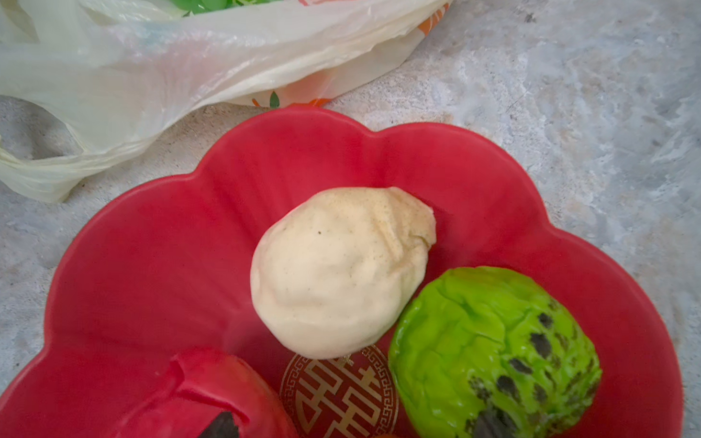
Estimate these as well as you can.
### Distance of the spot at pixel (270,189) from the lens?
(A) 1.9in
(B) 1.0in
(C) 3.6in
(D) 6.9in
D

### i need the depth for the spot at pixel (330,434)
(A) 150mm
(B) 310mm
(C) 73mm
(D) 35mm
A

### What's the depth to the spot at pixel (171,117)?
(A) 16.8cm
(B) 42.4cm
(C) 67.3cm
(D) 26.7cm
A

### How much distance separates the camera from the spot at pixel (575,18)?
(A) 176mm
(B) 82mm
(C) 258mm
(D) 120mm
C

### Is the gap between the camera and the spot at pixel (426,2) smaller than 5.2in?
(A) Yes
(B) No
B

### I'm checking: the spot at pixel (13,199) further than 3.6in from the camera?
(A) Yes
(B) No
A

